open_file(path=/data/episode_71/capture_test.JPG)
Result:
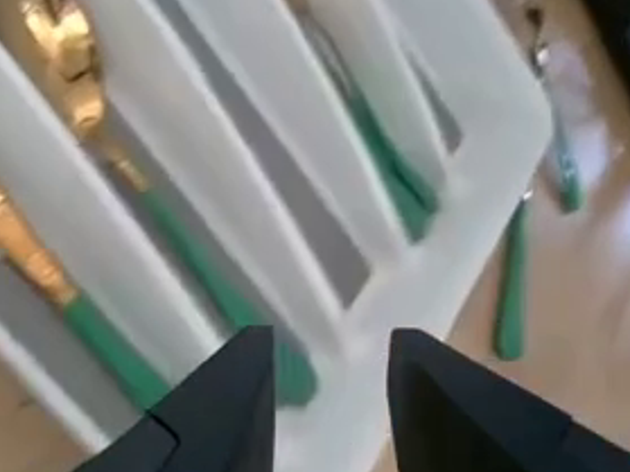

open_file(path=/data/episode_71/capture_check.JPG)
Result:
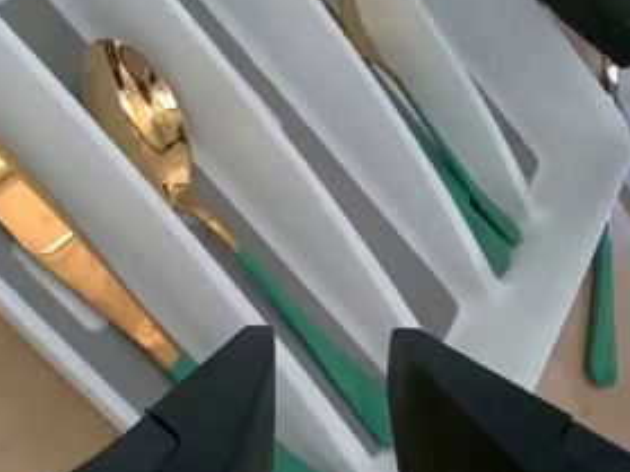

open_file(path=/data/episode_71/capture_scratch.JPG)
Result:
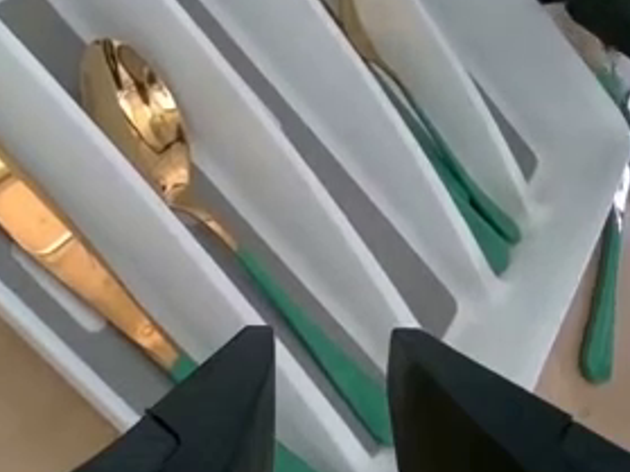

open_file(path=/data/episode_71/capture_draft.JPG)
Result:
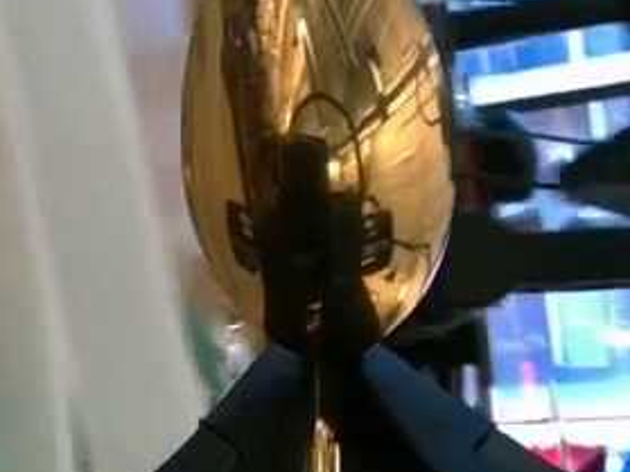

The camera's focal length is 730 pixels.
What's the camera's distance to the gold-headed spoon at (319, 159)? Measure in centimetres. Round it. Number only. 8
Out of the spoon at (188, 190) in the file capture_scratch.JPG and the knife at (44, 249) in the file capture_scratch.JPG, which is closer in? knife
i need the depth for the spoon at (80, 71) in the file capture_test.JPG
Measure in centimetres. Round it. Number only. 25
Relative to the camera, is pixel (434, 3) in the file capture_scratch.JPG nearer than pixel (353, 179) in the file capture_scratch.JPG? No
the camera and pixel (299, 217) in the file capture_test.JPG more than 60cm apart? No
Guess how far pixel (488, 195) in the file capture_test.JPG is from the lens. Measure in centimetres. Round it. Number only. 38
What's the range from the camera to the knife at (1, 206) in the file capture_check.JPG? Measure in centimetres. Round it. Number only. 23
